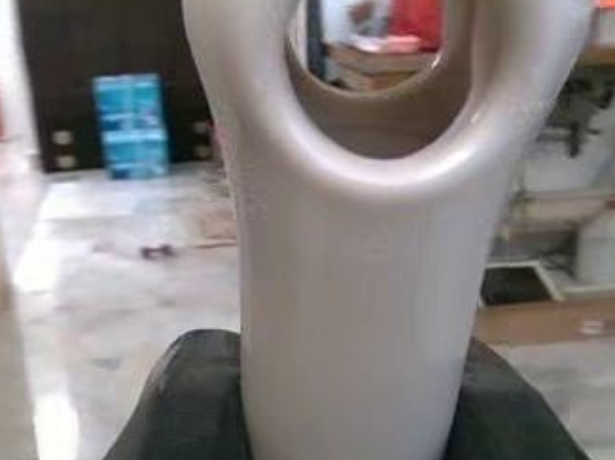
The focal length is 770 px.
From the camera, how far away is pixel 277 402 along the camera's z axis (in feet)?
0.224

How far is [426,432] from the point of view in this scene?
6.9 centimetres

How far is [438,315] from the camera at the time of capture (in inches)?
2.55

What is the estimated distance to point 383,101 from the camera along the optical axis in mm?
72

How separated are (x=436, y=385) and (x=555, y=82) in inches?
1.07

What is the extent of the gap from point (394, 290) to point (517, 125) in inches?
0.65

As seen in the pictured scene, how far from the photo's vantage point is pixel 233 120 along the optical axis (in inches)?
2.41

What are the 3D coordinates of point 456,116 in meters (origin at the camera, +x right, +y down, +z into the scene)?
(0.012, -0.009, 0.066)

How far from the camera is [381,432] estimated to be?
0.067 metres

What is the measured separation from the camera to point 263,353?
6.8 centimetres

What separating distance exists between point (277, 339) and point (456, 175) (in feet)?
0.067

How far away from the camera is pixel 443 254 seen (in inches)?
2.46

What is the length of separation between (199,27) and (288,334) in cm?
2.6

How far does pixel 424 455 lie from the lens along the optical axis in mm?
71

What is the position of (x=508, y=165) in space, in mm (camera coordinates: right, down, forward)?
(16, -5, 64)

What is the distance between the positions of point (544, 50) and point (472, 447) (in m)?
0.037

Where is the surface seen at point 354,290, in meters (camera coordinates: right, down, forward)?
(0.004, 0.005, 0.062)
